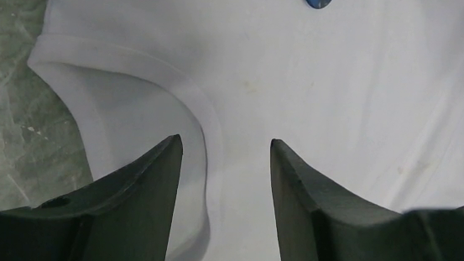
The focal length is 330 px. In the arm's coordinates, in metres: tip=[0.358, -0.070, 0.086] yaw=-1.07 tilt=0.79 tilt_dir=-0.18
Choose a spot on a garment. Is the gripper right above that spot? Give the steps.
Garment: pixel (182, 29)
Spot straight below the gripper: (167, 104)
Offset right in the picture ≈ 0.011 m
Offset up in the picture ≈ 0.045 m
Picture right, in the arm's axes = (cos(yaw), sin(yaw)) = (cos(-1.07), sin(-1.07)) = (0.480, -0.877)
Picture up, in the arm's axes = (-sin(yaw), cos(yaw)) = (0.877, 0.480)
Move = offset right × picture right + offset up × picture up = 0.011 × (0.480, -0.877) + 0.045 × (0.877, 0.480) = (0.045, 0.012) m
Target = tip + move = (0.358, -0.070) + (0.045, 0.012) = (0.403, -0.058) m
Length of the move = √(0.045² + 0.012²) = 0.047 m
Lined up (within 0.02 m)? 0.047 ≥ 0.02, so no
